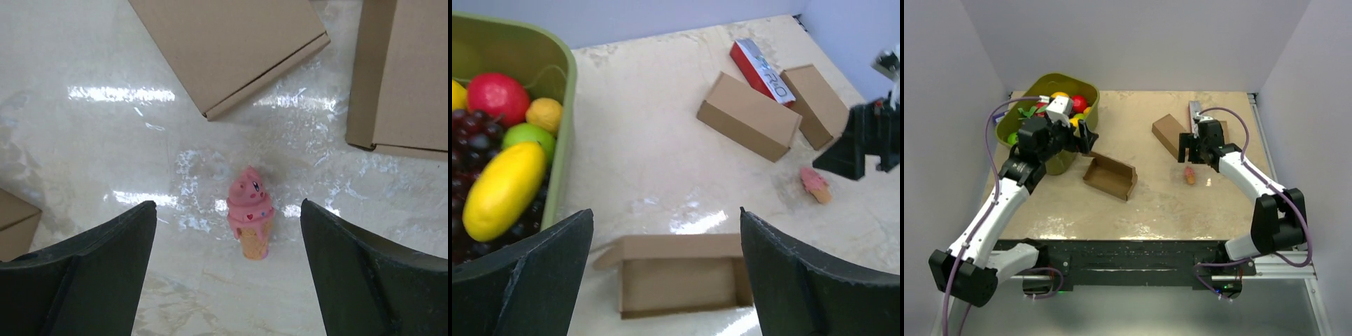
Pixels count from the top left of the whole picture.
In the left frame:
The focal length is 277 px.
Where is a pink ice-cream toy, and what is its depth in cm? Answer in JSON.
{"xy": [250, 222], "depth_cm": 20.4}
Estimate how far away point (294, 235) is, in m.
0.24
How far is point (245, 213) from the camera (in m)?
0.20
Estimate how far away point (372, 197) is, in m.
0.23
